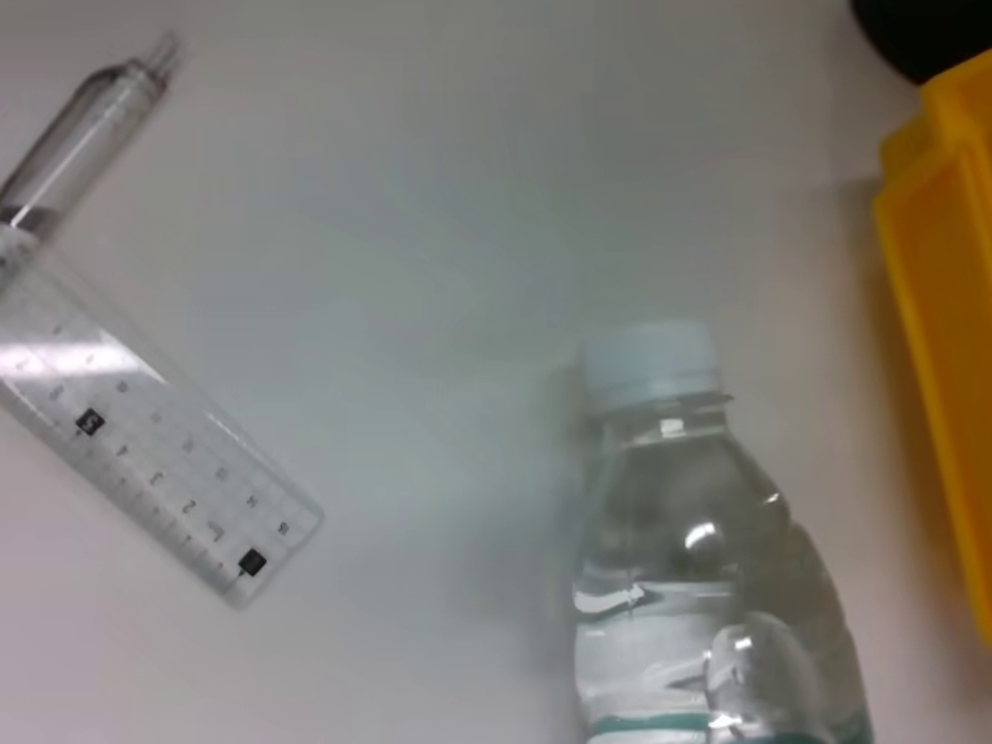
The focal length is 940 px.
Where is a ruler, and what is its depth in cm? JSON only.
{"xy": [157, 450], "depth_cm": 22.6}
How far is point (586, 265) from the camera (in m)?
0.248
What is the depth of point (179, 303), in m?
0.232
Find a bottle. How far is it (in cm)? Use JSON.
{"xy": [706, 589], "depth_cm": 20.5}
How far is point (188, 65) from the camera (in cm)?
24.2
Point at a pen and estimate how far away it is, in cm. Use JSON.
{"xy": [78, 140], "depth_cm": 23.1}
